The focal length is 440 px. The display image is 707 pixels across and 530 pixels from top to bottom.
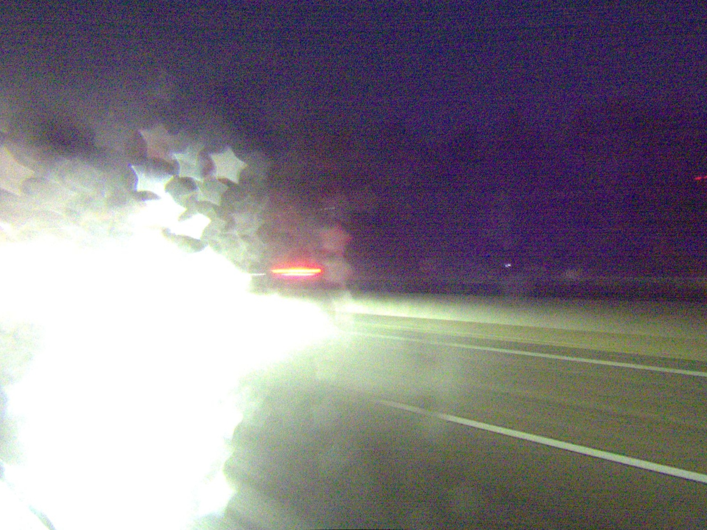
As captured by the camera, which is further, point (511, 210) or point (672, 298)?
point (511, 210)

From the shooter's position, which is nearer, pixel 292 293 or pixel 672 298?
pixel 672 298

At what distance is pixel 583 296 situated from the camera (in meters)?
8.60

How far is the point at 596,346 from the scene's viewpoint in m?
8.09

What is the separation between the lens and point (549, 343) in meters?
8.63

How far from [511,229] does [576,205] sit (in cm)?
537

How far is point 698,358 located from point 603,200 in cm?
3051

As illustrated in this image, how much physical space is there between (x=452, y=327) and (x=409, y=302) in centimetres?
141

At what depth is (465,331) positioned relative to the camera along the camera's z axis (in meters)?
9.90

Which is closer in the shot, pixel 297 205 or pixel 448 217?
pixel 448 217

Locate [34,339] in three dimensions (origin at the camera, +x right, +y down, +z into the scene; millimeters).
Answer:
(-7259, 1658, 10189)

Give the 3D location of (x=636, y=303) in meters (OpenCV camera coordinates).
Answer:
(5.12, 0.68, 7.87)

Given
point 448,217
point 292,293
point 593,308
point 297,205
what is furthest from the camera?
point 297,205

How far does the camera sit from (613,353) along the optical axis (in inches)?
308

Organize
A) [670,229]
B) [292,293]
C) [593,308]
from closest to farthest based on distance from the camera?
[593,308] → [292,293] → [670,229]

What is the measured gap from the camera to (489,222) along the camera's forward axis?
34.0 metres

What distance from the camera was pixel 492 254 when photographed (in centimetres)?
3477

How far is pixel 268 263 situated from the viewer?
4139 cm

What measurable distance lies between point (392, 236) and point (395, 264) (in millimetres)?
4098

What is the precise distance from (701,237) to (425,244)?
62.4 feet

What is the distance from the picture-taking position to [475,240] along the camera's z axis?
3489 centimetres

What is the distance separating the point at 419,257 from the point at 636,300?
29533mm

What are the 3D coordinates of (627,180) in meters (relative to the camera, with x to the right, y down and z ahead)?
(21.44, -6.39, 34.07)
